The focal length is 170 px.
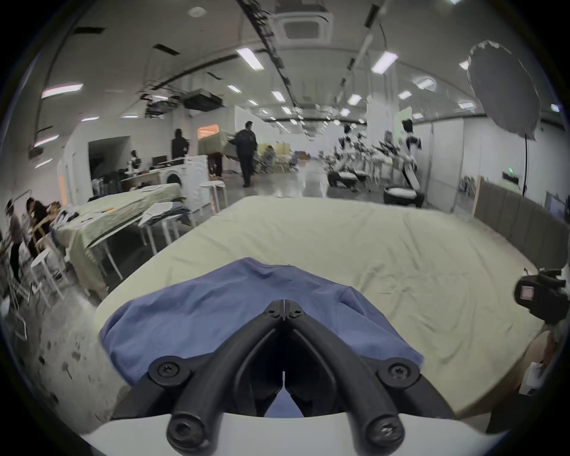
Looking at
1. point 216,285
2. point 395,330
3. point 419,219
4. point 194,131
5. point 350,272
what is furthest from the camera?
point 194,131

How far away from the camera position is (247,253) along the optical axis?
51.5 centimetres

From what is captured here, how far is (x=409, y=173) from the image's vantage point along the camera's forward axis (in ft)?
7.312

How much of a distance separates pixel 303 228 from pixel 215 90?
840.1 centimetres

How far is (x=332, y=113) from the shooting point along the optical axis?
668.0 cm

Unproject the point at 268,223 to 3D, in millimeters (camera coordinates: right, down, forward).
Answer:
(-73, -22, 735)

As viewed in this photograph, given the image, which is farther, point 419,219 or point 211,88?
point 211,88

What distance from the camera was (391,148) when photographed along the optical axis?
204.6 centimetres

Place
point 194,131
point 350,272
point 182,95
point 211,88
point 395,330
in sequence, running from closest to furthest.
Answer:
1. point 395,330
2. point 350,272
3. point 182,95
4. point 211,88
5. point 194,131

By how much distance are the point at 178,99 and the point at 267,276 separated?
8280mm

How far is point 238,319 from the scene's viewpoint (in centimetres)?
27.4

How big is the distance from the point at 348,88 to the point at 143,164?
9.051m

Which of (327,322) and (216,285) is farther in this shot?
(216,285)

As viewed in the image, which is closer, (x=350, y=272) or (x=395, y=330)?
(x=395, y=330)

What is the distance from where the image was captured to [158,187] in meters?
1.335

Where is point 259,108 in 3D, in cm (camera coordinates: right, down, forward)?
(-128.5, -592.4, 685.9)

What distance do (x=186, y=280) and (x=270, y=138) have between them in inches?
332.49

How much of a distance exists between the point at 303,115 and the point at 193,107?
5.117 m

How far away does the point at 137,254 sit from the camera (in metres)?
1.265

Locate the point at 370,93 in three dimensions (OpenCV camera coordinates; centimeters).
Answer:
(314.2, -498.3, 434.4)

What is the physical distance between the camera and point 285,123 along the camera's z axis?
7.098 metres

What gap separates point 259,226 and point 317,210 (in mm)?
356

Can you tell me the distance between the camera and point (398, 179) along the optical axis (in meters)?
3.937
